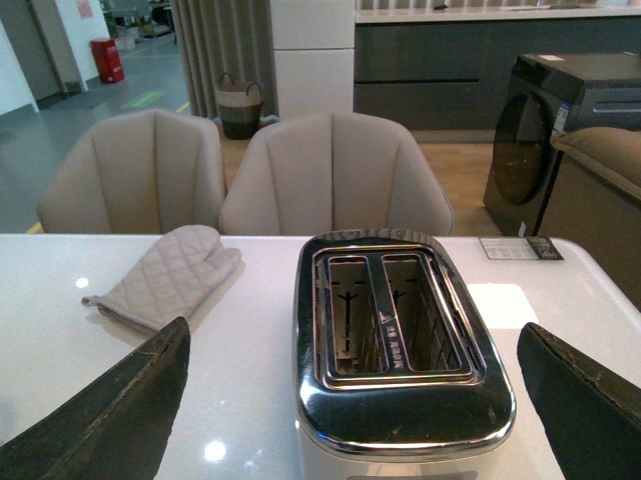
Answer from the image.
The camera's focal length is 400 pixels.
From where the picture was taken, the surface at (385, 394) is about 10.5 inches away.
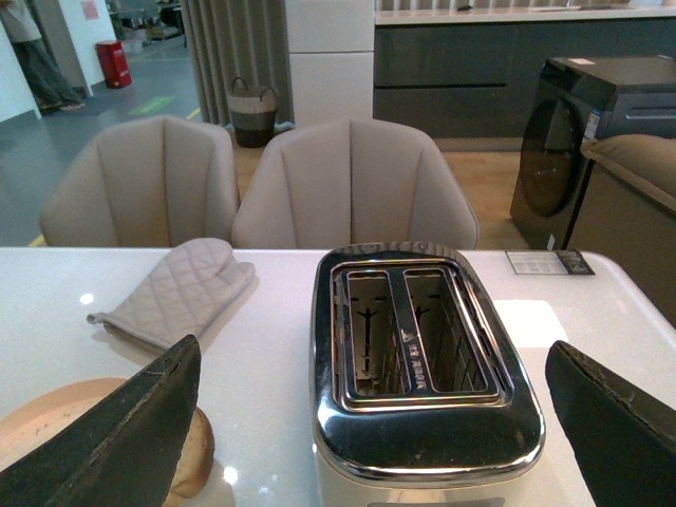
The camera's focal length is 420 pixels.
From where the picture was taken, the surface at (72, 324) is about 24.5 inches away.
